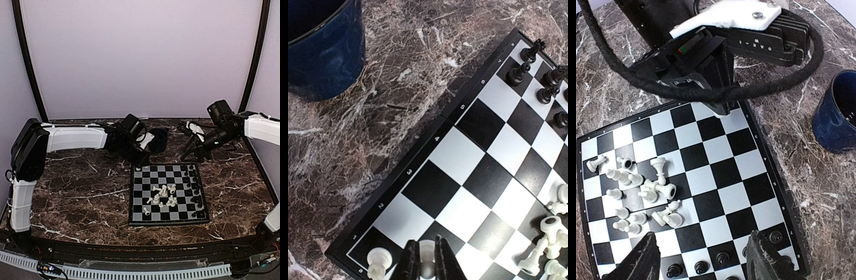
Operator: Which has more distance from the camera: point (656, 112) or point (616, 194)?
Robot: Point (656, 112) is further.
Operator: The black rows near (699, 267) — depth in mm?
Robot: Maybe 196 mm.
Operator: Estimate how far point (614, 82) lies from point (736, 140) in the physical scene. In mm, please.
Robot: approx 257 mm
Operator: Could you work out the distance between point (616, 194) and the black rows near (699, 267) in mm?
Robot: roughly 138 mm
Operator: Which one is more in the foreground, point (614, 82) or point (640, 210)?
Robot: I'd say point (640, 210).
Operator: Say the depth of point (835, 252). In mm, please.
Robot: Point (835, 252) sits about 204 mm away.
